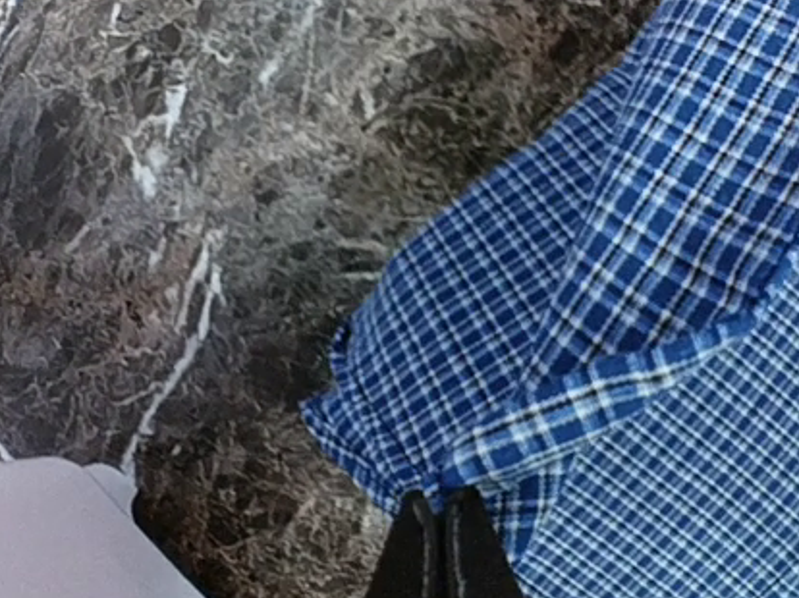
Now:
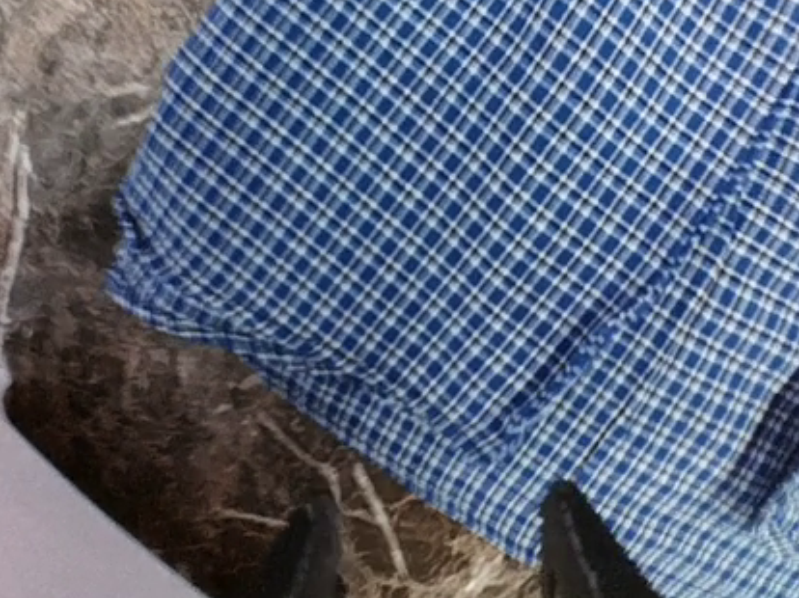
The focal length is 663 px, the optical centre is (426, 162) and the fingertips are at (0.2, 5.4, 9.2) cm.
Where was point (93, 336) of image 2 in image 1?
[264, 471]
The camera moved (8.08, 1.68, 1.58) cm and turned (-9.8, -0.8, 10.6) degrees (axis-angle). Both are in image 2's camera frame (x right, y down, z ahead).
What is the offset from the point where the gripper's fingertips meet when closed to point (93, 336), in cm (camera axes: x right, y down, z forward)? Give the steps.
In image 1: (264, 471)
Lens distortion: too large to triangulate
Depth by eye: about 20.7 cm
Right of the camera: about -11.7 cm
Down from the camera: about 6.1 cm
Offset = (right, down, depth) - fingertips = (-11.7, 6.1, 20.7) - (0.2, 5.4, 9.2) = (-11.9, 0.7, 11.5) cm
Would closing now pinch that exact spot? no
